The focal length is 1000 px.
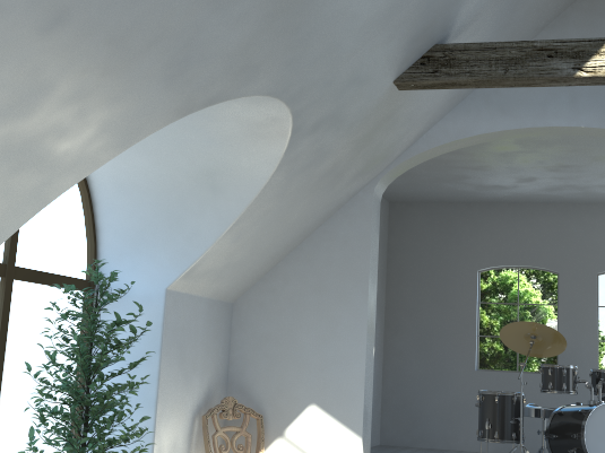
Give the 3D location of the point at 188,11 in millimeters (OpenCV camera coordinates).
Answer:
(-461, -867, 4011)

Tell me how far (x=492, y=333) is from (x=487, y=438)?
105 inches

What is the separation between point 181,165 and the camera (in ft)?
19.9

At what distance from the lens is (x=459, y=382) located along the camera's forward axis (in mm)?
11975

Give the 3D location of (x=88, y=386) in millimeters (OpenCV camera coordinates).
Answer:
(-1140, 853, 5454)

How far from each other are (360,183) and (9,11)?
4.08 meters

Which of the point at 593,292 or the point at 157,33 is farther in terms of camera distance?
the point at 593,292

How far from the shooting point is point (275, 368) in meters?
7.28

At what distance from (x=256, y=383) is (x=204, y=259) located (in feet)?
4.46

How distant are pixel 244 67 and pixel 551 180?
6.56 m

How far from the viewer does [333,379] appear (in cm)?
714

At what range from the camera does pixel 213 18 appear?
164 inches

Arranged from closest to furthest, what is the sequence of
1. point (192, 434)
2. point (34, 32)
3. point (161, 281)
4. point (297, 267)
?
1. point (34, 32)
2. point (161, 281)
3. point (192, 434)
4. point (297, 267)

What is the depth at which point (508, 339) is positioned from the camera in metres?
9.53

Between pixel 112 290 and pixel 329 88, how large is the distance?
2.02m

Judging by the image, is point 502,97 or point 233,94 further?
point 502,97

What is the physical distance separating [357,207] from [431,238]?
520cm

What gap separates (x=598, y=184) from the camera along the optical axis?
10.7 meters

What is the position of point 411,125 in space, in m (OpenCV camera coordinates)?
(0.75, -0.69, 6.87)

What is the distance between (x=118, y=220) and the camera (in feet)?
21.0

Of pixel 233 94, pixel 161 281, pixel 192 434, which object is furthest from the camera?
pixel 192 434

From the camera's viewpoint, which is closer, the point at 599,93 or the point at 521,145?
the point at 599,93

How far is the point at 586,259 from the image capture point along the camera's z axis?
11.7 metres
